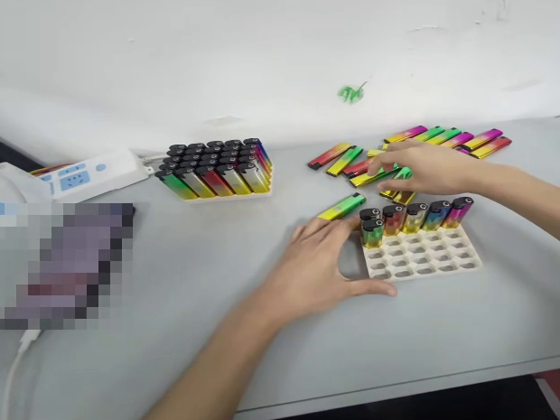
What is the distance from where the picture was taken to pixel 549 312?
0.799 feet

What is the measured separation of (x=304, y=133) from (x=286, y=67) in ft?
0.412

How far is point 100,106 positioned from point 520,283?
619mm

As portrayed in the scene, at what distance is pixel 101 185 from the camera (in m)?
0.469

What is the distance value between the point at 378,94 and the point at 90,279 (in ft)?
1.562

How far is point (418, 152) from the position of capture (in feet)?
0.909

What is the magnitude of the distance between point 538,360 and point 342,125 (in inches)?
16.30

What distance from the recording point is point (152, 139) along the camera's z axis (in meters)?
0.489

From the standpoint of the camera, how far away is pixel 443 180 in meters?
0.259

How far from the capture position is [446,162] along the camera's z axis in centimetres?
25.2

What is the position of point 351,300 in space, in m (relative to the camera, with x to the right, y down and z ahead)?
(0.068, 0.107, 0.279)

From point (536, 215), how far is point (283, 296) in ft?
0.776

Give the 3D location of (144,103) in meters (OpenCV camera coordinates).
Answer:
(-0.192, -0.209, 0.447)

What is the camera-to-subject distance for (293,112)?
0.408 meters

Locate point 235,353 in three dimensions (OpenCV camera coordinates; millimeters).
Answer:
(-27, 141, 268)

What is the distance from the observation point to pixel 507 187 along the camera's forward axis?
21.9cm

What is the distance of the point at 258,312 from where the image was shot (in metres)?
0.279
